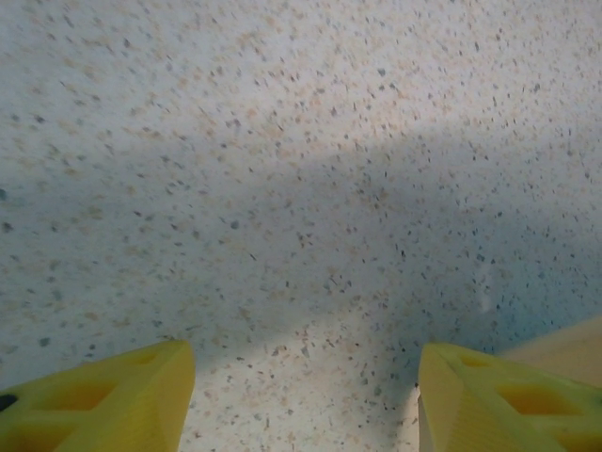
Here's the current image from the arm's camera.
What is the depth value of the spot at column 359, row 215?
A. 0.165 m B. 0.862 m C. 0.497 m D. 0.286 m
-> A
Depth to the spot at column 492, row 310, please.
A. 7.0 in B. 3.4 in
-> A
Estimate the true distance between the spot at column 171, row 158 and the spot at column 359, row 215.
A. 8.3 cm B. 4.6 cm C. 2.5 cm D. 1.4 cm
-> A
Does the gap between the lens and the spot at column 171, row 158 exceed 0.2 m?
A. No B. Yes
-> A
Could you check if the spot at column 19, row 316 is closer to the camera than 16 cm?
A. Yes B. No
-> A
